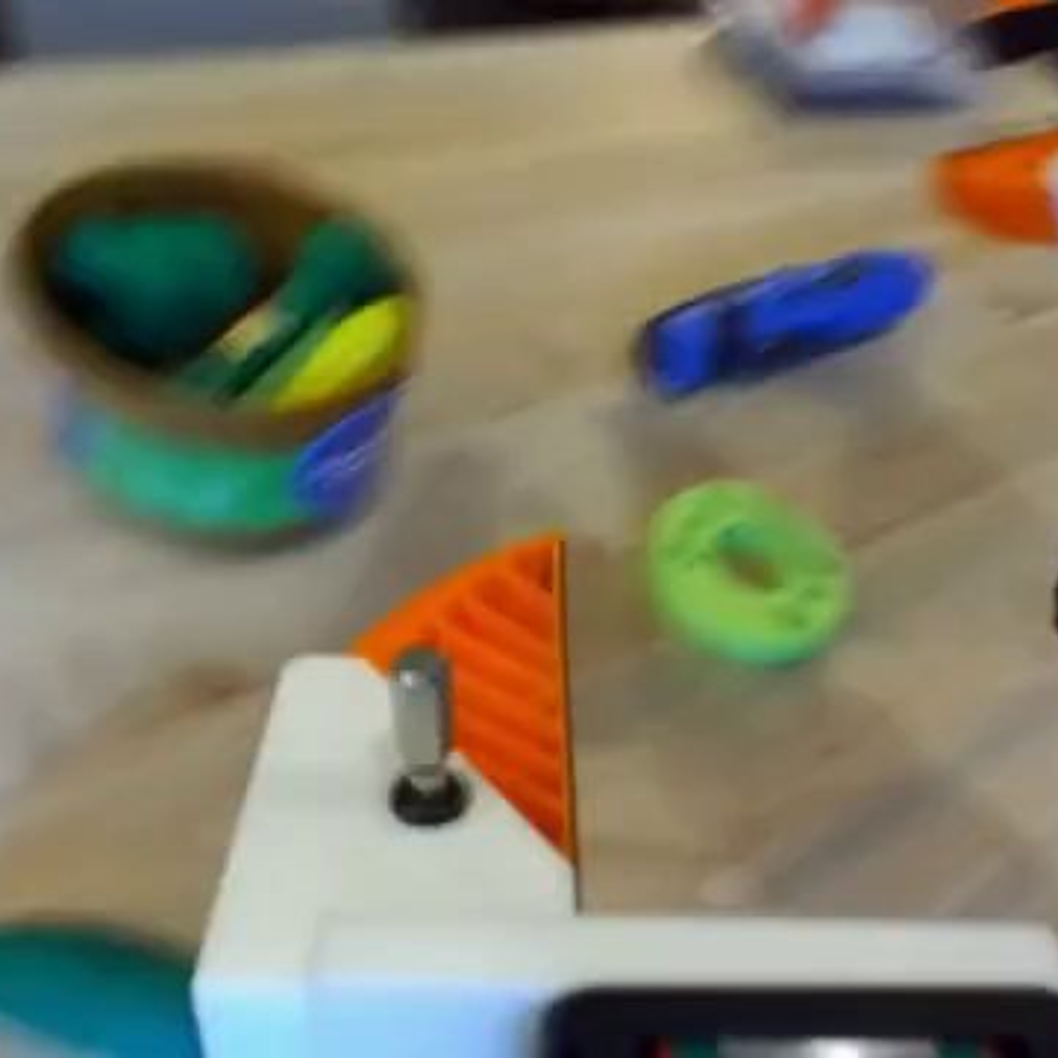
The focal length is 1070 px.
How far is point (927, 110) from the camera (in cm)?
84.9
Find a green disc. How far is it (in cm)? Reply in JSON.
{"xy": [747, 574], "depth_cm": 48.2}
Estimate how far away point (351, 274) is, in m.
0.384
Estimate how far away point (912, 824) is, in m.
0.429
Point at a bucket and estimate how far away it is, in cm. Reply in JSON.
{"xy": [233, 474], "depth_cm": 36.9}
